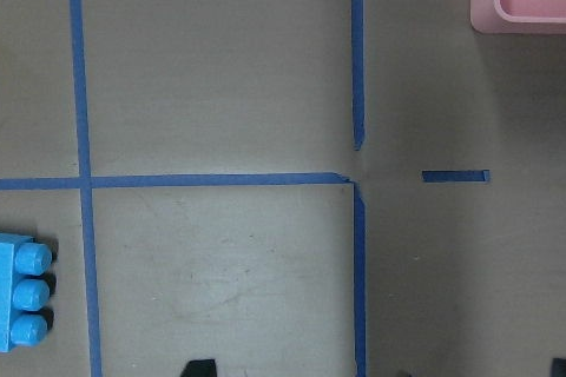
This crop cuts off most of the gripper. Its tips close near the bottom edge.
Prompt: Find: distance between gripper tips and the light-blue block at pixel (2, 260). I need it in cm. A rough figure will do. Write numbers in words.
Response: forty-two centimetres

